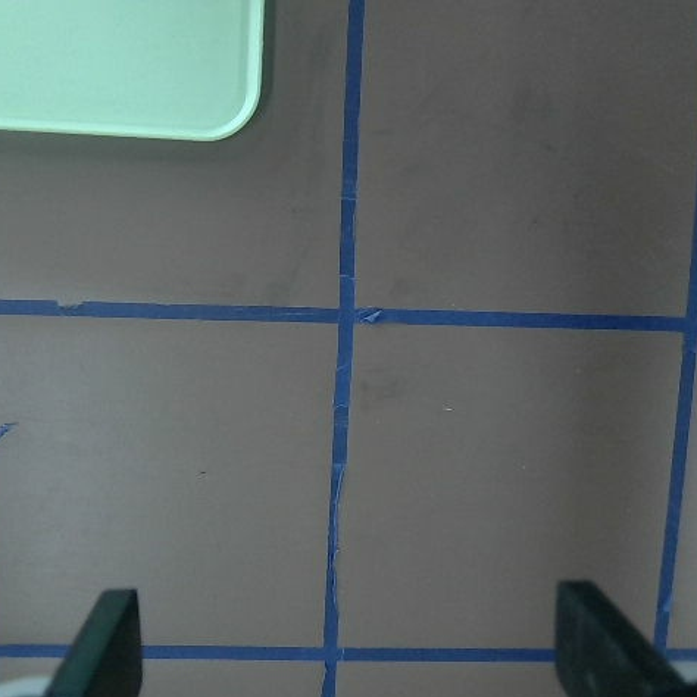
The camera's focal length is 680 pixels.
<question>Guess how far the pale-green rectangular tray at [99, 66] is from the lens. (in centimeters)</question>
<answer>42.6</answer>
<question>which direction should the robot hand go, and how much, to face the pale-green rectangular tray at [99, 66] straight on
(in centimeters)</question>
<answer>left: 13.6, then up: 20.9</answer>
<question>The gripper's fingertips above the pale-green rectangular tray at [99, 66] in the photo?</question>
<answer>no</answer>
